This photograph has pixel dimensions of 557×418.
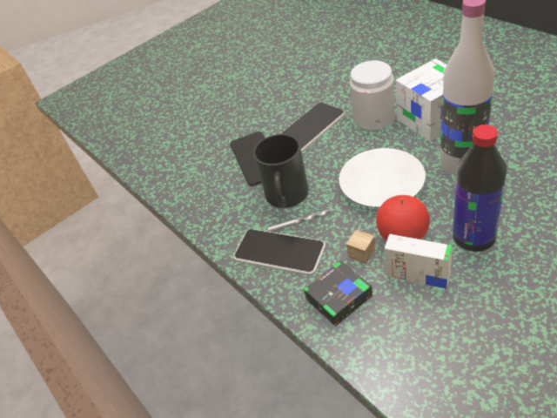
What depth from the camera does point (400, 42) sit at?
1294mm

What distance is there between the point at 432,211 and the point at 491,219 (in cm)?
13.2

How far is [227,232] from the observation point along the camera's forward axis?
3.172ft

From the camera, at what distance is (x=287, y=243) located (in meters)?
0.912

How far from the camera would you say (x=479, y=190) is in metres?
0.749

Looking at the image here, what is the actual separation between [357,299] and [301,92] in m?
0.584

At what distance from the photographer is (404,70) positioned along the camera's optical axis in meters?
1.210

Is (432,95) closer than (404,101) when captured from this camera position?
Yes

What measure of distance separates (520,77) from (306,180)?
510 mm

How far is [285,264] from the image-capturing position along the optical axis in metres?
0.882

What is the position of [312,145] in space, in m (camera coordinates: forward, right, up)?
(1.089, 0.067, 0.125)

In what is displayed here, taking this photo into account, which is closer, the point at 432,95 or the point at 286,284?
the point at 286,284

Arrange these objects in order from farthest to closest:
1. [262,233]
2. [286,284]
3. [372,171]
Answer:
1. [372,171]
2. [262,233]
3. [286,284]

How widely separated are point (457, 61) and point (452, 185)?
22.1 cm

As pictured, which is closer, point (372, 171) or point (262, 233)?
point (262, 233)

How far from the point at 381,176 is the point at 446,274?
0.262 m

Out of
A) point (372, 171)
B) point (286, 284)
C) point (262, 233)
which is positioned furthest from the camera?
point (372, 171)

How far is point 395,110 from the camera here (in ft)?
3.672

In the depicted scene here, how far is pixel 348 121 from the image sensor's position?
1122 millimetres

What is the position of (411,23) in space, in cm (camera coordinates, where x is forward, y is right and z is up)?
(134.3, 32.6, 45.3)

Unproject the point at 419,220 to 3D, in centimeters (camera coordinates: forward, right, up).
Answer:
(82.4, 21.2, -1.8)

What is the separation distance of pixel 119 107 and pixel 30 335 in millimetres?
954

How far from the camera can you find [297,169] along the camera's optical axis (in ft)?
3.062
